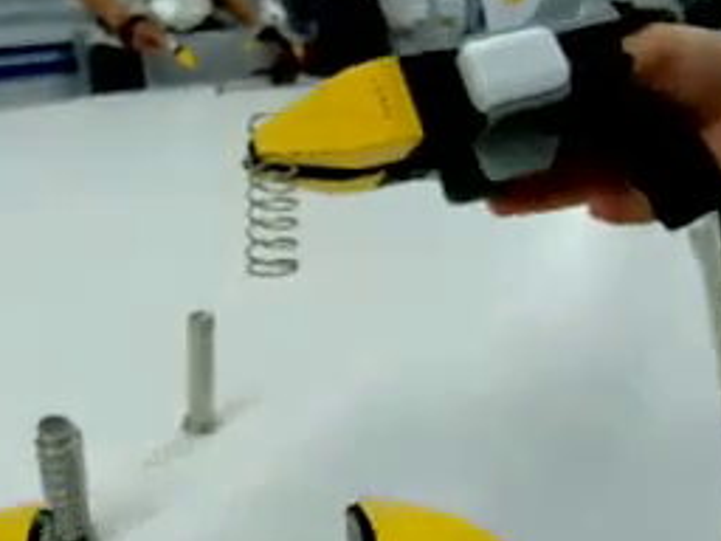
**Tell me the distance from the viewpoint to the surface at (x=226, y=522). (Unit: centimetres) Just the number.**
21.4

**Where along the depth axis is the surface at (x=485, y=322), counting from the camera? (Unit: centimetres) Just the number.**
39.9

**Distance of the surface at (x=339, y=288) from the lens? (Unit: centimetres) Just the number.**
42.1

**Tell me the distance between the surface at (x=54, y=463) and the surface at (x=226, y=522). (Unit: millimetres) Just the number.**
75

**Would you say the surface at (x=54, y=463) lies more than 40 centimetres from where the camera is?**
no

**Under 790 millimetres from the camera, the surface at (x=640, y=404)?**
yes

